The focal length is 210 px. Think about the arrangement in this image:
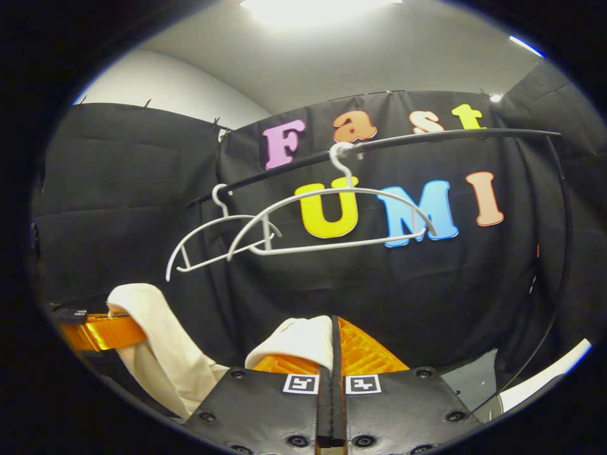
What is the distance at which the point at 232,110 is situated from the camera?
2083mm

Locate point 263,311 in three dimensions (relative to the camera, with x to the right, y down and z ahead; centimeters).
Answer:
(-24.4, 55.2, 107.5)

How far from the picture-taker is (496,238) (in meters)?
0.644

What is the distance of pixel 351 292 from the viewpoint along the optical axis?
911mm

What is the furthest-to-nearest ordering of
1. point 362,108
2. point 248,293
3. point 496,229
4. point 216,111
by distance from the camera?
point 216,111, point 248,293, point 362,108, point 496,229

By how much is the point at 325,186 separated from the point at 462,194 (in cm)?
67.0

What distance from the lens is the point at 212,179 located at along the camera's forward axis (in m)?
1.149

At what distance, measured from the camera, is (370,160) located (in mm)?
877

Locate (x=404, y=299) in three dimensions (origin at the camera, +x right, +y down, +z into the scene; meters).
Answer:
(0.471, 0.391, 0.821)

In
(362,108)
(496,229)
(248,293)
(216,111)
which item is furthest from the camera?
(216,111)

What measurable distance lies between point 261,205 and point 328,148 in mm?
487

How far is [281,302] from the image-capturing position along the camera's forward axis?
103.9 centimetres

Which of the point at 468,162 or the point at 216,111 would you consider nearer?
the point at 468,162

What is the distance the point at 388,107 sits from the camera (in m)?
0.848

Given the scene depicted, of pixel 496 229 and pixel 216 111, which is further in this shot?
pixel 216 111

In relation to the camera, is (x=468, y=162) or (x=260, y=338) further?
(x=260, y=338)

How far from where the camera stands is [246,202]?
1.114 m

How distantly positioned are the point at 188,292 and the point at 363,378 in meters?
1.089

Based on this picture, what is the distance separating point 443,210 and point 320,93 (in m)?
2.490

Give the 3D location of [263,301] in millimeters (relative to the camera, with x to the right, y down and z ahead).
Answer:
(-236, 471, 1074)

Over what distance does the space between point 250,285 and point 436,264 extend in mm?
999

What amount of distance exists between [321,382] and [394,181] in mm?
933

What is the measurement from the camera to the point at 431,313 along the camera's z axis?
77.0 centimetres
